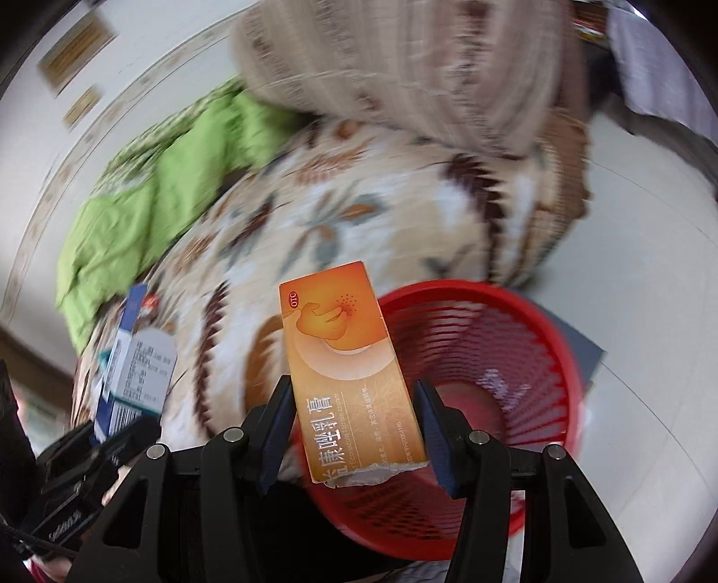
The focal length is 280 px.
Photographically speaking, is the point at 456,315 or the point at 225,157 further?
the point at 225,157

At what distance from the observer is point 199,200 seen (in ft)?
2.07

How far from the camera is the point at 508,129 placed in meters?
0.21

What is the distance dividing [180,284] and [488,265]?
1.748ft

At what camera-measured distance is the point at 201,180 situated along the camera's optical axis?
0.61 metres

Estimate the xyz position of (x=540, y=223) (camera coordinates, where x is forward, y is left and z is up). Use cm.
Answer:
(30.6, -26.0, 12.1)

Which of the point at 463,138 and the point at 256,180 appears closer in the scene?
the point at 463,138

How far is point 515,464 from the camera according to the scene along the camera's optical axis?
63 mm

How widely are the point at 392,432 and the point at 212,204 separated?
783mm

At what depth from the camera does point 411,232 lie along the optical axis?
275 mm

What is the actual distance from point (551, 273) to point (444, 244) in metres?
0.50

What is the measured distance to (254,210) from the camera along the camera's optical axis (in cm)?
47.7

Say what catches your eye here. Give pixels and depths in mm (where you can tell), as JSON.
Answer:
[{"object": "basket", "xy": [449, 287], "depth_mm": 210}, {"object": "pale scrap", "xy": [498, 386]}, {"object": "orange ointment box", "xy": [346, 359], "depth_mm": 113}, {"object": "blue box", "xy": [130, 359]}]

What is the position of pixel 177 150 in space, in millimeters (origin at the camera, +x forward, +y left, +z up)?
(603, 534, 484)

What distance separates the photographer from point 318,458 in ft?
0.30

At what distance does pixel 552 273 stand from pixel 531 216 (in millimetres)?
383

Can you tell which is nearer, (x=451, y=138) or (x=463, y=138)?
(x=463, y=138)

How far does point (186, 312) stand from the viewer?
399 millimetres
